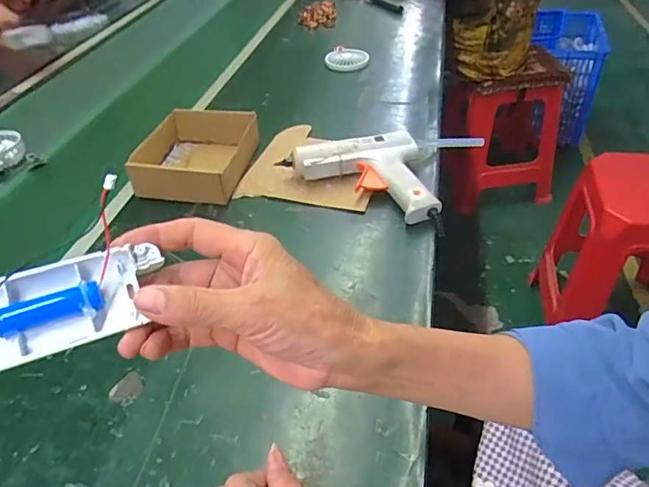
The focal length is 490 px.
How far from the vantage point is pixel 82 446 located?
0.402 meters

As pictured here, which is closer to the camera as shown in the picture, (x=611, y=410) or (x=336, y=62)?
(x=611, y=410)

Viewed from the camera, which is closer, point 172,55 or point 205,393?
point 205,393

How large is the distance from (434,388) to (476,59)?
135.1 cm

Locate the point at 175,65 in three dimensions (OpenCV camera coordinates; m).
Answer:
(-0.416, -0.496, 1.359)

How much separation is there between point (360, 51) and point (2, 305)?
0.879 m

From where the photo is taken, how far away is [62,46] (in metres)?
1.159

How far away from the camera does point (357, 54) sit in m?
0.975

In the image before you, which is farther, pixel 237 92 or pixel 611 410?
pixel 237 92

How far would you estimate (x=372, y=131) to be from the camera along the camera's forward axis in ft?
2.723

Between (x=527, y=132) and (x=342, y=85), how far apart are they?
1399 mm

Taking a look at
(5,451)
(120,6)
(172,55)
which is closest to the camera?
(5,451)

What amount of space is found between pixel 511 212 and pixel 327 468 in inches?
59.71

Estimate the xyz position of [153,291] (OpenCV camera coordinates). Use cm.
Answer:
(-8.9, 2.5, 25.3)

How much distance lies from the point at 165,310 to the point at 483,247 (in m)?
1.439

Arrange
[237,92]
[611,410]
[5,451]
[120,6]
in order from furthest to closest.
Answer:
[120,6] → [237,92] → [5,451] → [611,410]

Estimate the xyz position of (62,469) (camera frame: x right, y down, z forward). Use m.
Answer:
(-0.208, 0.180, 0.387)

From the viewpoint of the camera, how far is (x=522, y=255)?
1.513m

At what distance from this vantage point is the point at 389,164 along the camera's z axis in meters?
0.638

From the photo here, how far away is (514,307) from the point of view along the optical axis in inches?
54.82

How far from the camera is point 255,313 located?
0.247 meters

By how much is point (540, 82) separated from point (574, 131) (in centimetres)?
47.7

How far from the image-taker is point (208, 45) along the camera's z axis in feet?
4.475
